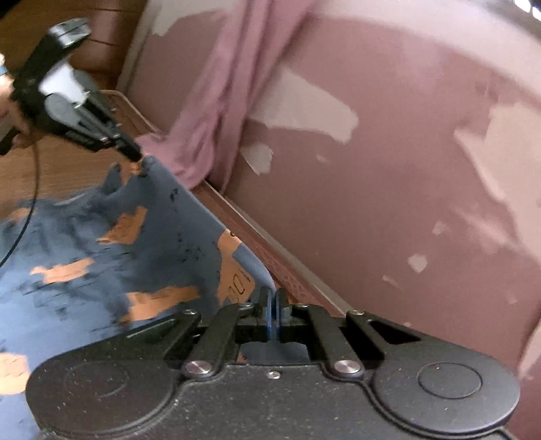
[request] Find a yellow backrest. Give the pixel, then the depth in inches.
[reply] Not in the image
[request] I want to know how far the point at <440, 247> is from the camera. (in inches)
[reply] Around 12.0 inches
[request] At what distance from the camera does the pink curtain located at <215, 111> appear? (in inches)
[reply] Around 18.0 inches
[request] How far away from the viewer does the pink wall located at <389, 203> sit? (in inches)
[reply] Around 13.8 inches
[request] Depth reading at the point at <212, 136>? (in inches)
[reply] Around 18.9 inches
